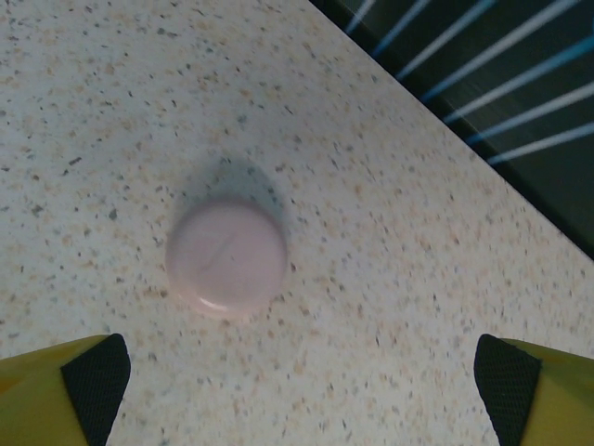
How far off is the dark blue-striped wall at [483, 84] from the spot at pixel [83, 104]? roughly 18.1 cm
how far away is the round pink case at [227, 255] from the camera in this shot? roughly 15.9 cm
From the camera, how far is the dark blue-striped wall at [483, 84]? roughly 17.2 cm
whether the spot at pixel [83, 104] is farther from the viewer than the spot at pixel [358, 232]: no
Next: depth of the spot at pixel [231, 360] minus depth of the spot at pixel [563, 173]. roughly -3.0 cm
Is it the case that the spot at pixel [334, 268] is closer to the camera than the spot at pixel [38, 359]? no
